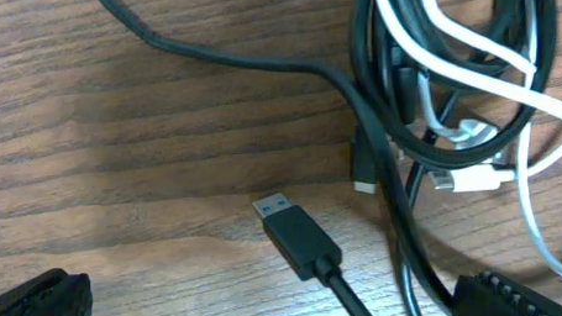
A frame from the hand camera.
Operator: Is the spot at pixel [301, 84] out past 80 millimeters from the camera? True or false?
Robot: true
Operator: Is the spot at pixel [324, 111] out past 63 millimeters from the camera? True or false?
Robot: true
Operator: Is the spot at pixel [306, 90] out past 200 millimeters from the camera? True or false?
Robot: false
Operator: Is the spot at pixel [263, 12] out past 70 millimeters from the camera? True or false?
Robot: true
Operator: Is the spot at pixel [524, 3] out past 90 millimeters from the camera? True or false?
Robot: true
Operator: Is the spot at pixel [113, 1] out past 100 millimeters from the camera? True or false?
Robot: true
